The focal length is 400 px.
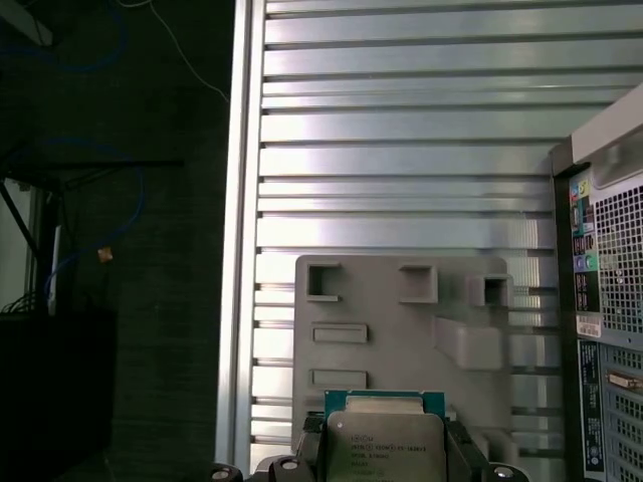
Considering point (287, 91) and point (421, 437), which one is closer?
point (421, 437)

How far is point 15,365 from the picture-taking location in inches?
38.53

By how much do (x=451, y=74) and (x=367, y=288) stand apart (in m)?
0.25

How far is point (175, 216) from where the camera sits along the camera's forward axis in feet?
4.25

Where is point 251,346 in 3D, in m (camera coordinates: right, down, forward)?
(-0.074, 0.107, 0.425)

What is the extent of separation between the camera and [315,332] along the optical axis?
0.41 metres

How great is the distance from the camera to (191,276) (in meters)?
1.27

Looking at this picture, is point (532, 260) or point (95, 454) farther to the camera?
point (95, 454)

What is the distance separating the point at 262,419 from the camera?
421mm

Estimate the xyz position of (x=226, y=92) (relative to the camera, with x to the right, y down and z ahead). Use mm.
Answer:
(-316, -518, 1332)

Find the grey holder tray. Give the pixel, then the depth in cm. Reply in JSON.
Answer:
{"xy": [402, 301], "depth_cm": 40.4}

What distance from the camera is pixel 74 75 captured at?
4.525ft

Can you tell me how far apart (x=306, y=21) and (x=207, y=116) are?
3.133ft

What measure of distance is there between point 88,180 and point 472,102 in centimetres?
130.4

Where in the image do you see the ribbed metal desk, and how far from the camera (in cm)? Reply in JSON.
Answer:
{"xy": [402, 130], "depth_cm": 43.6}

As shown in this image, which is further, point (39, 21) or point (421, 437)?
point (39, 21)

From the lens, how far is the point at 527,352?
0.40 meters

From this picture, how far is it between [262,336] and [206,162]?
1.01 meters

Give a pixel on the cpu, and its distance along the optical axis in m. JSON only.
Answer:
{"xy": [387, 447], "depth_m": 0.144}

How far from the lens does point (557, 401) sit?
0.39 meters
